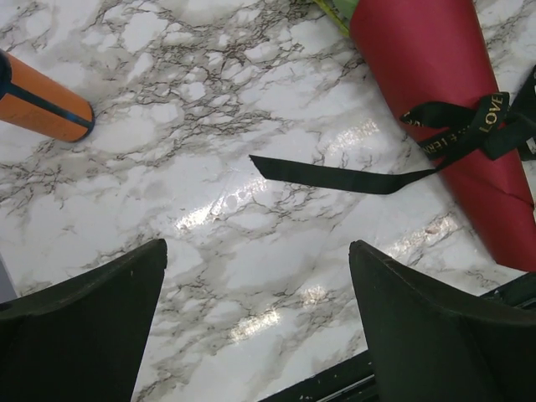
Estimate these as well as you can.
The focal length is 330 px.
<question>Where would the black ribbon seen at (496, 129) land, top or bottom, once the image is given a quarter-turn clockwise?</question>
<answer>Bottom</answer>
<question>If the gripper closed right now aiming at the black ribbon seen at (496, 129), on which side of the gripper, from the camera's view, would the black ribbon seen at (496, 129) be left behind, right or left?</question>
<answer>Right</answer>
<question>Pushing the red paper seen at (423, 50) from its left side in the image, would it travel toward the edge or the middle of the photo?</question>
<answer>The edge</answer>
